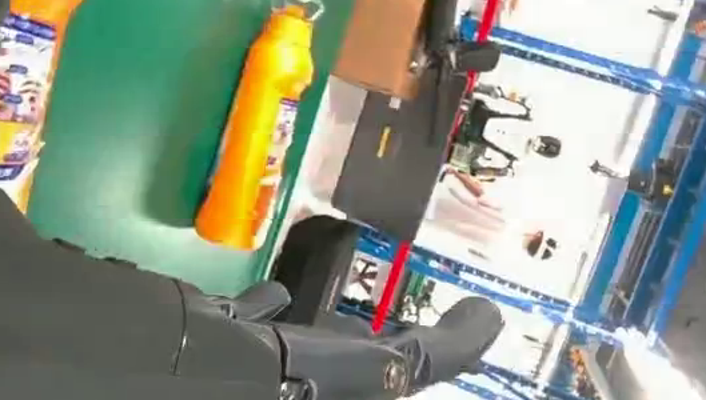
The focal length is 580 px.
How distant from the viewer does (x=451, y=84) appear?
1120mm

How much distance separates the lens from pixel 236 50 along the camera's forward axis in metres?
0.661

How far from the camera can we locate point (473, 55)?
5.472ft

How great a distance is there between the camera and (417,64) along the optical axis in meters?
0.996

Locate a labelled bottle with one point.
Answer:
(8, 90)
